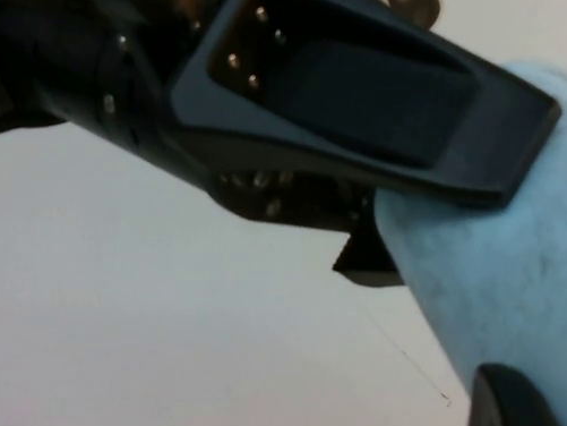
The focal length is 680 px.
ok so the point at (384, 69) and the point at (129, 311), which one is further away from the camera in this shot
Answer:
The point at (129, 311)
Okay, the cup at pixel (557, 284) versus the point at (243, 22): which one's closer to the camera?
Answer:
The cup at pixel (557, 284)
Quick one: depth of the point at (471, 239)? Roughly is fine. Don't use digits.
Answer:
One hundred thirty millimetres
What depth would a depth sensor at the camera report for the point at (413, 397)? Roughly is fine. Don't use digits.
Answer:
Six hundred twenty-five millimetres
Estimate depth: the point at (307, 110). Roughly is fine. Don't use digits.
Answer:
One hundred forty-two millimetres
